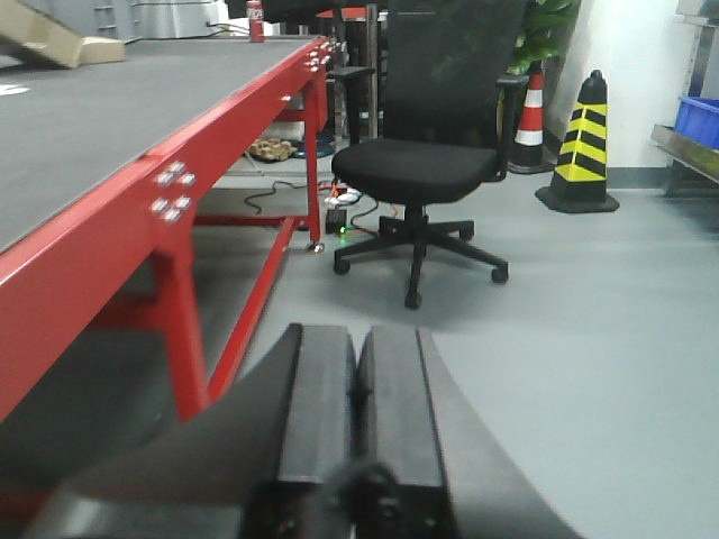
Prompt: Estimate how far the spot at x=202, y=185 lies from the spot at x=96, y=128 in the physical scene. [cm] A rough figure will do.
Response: I get 19 cm.

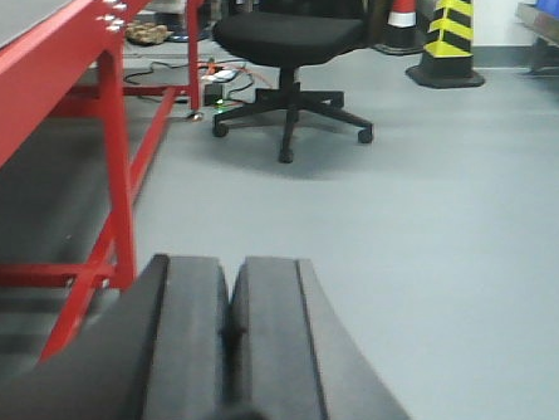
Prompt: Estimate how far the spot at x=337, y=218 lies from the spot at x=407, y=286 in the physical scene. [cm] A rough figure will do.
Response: I get 36 cm.

